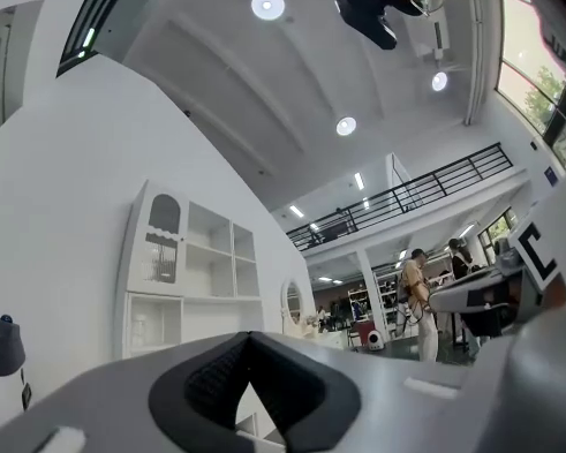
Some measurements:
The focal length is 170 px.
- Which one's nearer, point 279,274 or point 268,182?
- Point 279,274 sits closer.
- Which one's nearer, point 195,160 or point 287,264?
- Point 195,160 sits closer.
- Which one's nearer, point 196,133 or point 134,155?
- Point 134,155 sits closer.
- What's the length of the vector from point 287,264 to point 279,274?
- Best guess: 0.35 m.
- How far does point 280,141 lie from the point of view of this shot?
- About 5.63 m.
